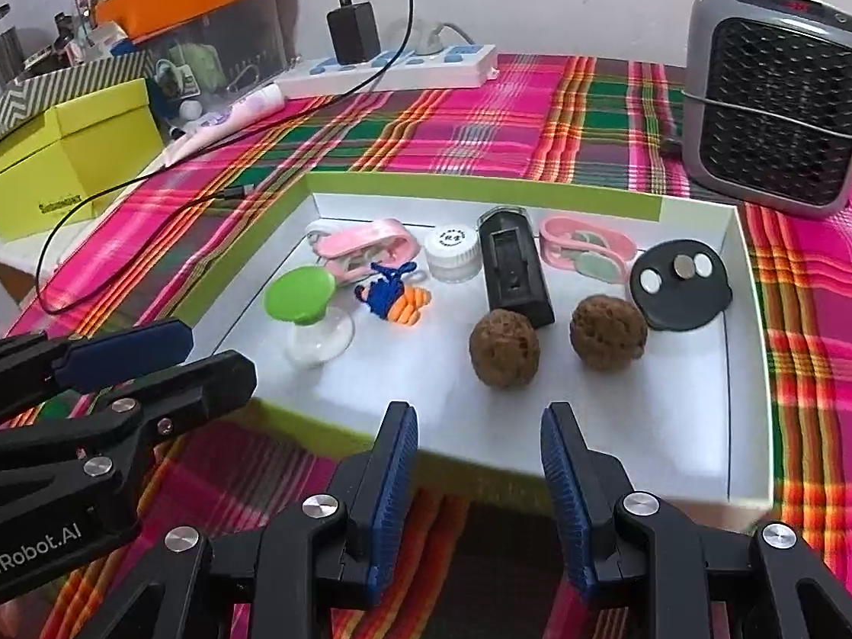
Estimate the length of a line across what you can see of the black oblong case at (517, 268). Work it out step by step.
Actual size ≈ 2.5 cm
Endpoints: (485, 277), (540, 263)
Apparent size = √((540 − 485)² + (277 − 263)²) = 57 px
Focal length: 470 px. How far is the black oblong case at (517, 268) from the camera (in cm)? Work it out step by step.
Distance from the camera = focal length × actual size / apparent size = 470 × 2.5 / 57 = 20.6 cm
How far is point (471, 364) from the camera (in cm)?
19.2
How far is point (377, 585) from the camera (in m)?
0.066
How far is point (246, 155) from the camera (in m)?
0.378
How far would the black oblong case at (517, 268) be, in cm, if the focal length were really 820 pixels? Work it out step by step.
Distance from the camera = focal length × actual size / apparent size = 820 × 2.5 / 57 = 36.0 cm
